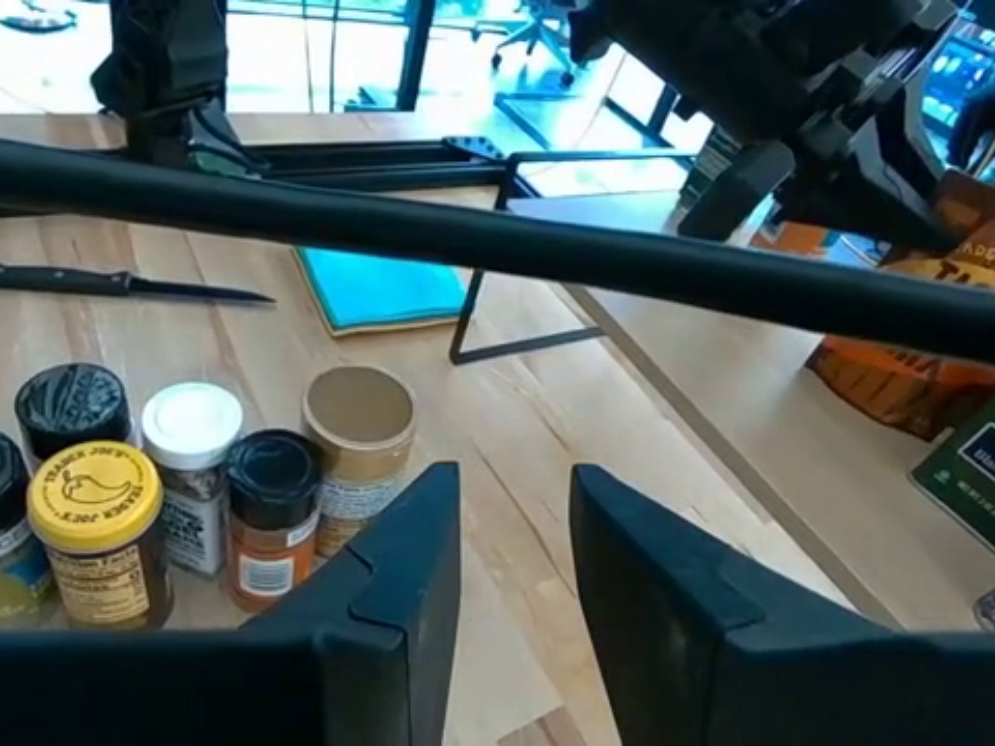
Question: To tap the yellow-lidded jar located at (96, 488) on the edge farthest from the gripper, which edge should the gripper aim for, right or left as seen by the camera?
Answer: Left.

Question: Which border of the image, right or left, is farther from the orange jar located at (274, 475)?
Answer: Right.

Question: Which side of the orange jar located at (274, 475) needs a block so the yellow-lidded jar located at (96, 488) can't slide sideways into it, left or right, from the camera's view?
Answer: Left.

